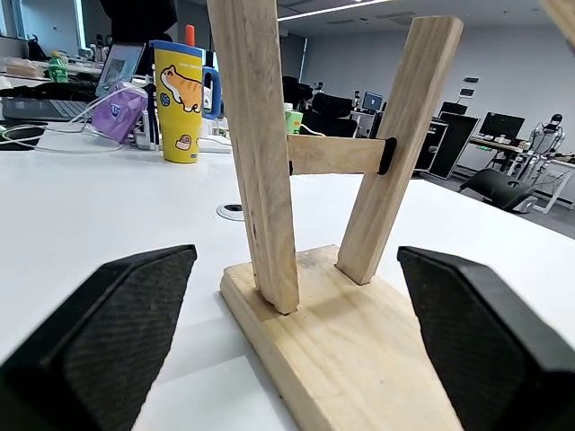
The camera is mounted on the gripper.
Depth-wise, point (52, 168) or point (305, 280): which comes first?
point (305, 280)
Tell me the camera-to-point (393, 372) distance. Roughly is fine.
~17 cm
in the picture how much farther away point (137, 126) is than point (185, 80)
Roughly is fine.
~9 cm
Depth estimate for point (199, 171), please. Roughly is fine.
~54 cm
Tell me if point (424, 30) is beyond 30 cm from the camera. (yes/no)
no
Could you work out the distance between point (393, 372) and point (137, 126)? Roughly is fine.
~67 cm
